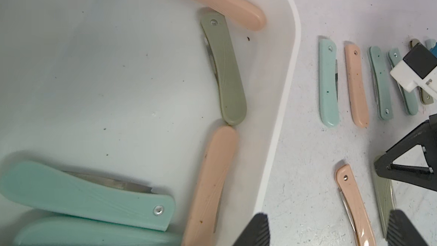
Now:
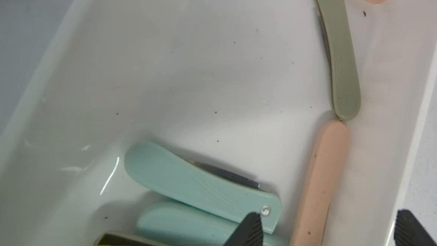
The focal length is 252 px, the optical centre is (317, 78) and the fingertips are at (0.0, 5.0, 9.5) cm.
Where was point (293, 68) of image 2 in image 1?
[184, 85]
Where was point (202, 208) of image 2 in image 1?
[91, 217]
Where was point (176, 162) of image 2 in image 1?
[61, 177]
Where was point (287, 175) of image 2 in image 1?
[181, 177]
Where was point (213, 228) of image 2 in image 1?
[103, 234]
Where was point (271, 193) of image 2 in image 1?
[165, 194]
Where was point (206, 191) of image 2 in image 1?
[96, 200]
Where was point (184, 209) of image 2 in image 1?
[71, 221]
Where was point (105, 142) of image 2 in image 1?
out of view
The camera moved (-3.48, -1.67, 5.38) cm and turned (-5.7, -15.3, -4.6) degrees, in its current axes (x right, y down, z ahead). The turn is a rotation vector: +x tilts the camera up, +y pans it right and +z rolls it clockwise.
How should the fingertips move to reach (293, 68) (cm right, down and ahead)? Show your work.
Same point in image 1: (184, 85)
Lens distortion: small
With the camera's turn undone = (184, 85) rotated by (5.7, 15.3, 4.6) degrees = (262, 53)
Shift in x = 262 − 293 = -31 px
Pixels from centre = 262 − 317 = -55 px
Depth = (focal length × move right − pixels from centre × move ahead) ÷ shift = (252 × (-3.48) − (-55) × 5.38) ÷ (-31) = (-876.96 − (-295.9)) ÷ (-31) = -581.06 ÷ (-31) = 18.7 cm
Right of the camera = (x − centre x) × depth ÷ focal length = (293 − 317) × 18.7 ÷ 252 = -1.8 cm
Down from the camera = (y − centre y) × depth ÷ focal length = (68 − 78) × 18.7 ÷ 252 = -0.7 cm
From the fingertips = (right, down, depth) − fingertips = (-1.8, -0.7, 18.7) − (0.0, 5.0, 9.5) = (-1.8, -5.7, 9.2) cm
If I closed now, would that point be between the fingertips? no
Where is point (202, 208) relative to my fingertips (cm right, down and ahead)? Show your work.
Same point in image 1: (91, 217)
Lens distortion: small
With the camera's turn undone = (91, 217) rotated by (5.7, 15.3, 4.6) degrees = (190, 154)
Shift in y = 154 − 208 = -54 px
Pixels from centre = 154 − 78 = 76 px
Depth = (focal length × move down − pixels from centre × move ahead) ÷ shift = (252 × (-1.67) − 76 × 5.38) ÷ (-54) = (-420.84 − 408.88) ÷ (-54) = -829.72 ÷ (-54) = 15.4 cm
Right of the camera ≈ -7.1 cm
Down from the camera ≈ 7.4 cm
From the fingertips = (right, down, depth) − fingertips = (-7.1, 7.4, 15.4) − (0.0, 5.0, 9.5) = (-7.1, 2.4, 5.9) cm
If I closed now, would that point be between the fingertips? no
